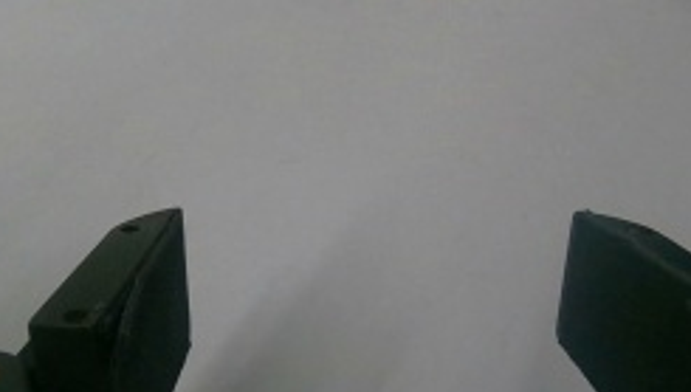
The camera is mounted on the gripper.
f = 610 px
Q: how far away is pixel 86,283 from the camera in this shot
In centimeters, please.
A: 7.4 centimeters.
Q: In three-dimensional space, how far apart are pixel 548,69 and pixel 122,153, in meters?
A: 0.134 meters.
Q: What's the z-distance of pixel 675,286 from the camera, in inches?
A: 3.1 inches.
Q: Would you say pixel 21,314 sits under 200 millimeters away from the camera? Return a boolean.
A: True
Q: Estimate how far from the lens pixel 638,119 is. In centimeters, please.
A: 20.0 centimeters.
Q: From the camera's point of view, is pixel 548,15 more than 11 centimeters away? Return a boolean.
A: True
